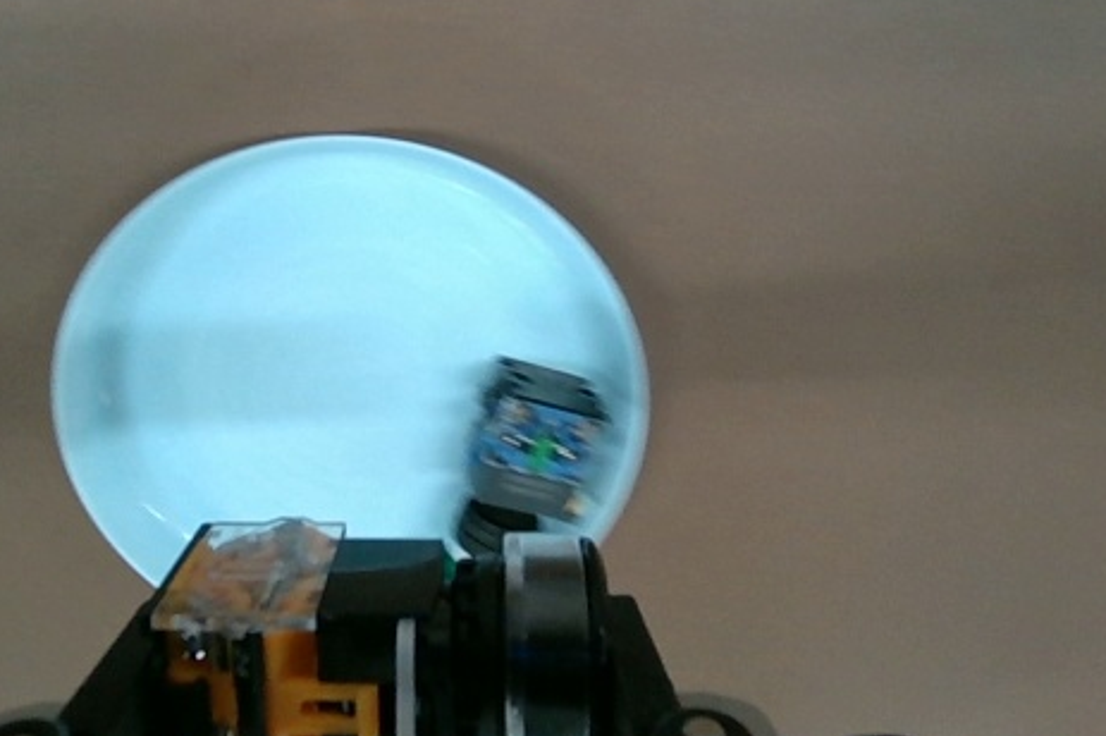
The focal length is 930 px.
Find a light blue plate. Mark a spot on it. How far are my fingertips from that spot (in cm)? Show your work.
Where the fingertips would meet: at (391, 635), depth ~ 16.4 cm
Light blue plate: at (285, 333), depth ~ 30.0 cm
Forward = object depth - fingertip depth = 30.0 - 16.4 = 13.6 cm
Right of the fingertips ~ -4.3 cm
Down from the fingertips ~ -4.7 cm
Straight-line distance = sqrt(forward**2 + right**2 + down**2) = sqrt(13.6**2 + (-4.3)**2 + (-4.7)**2) = 15.0 cm
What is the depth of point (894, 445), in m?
0.33
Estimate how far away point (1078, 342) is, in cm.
31.3
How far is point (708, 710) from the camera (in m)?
0.11
